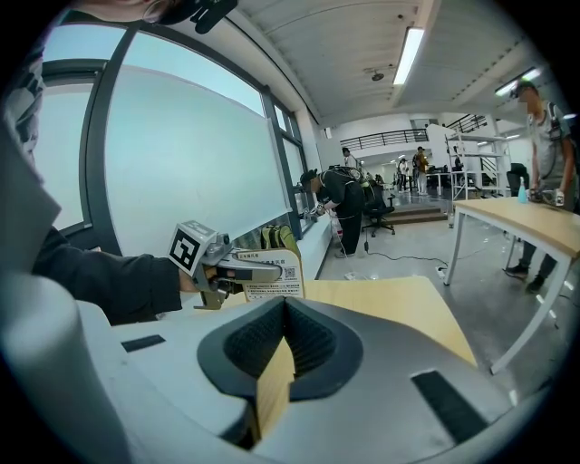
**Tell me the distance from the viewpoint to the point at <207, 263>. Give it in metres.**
0.197

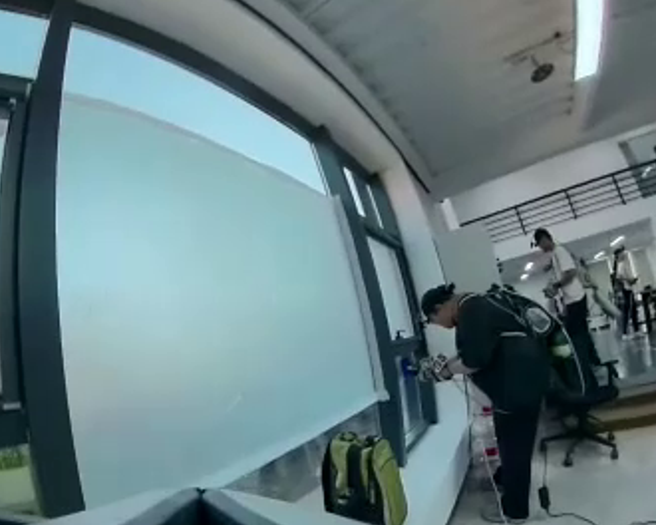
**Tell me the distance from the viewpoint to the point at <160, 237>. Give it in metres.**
0.792

